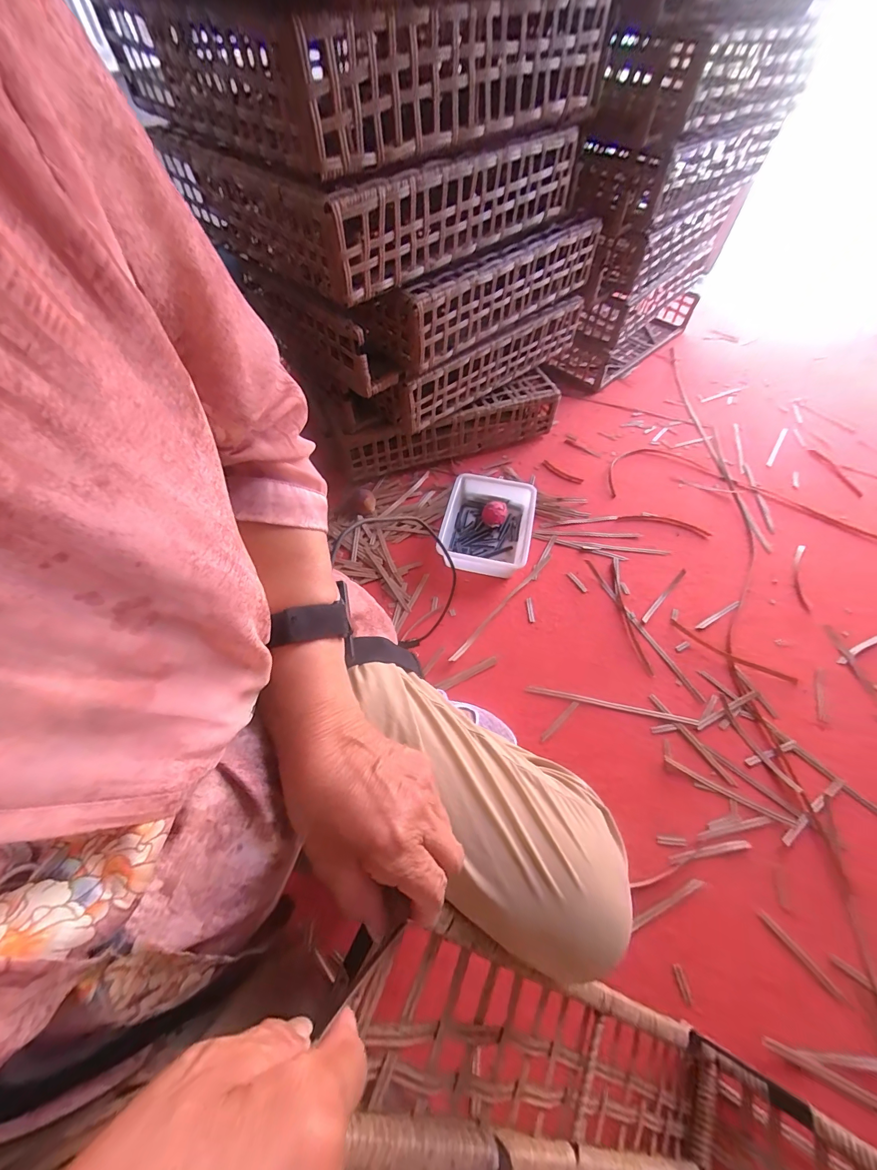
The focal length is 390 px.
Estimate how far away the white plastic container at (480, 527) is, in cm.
97.1
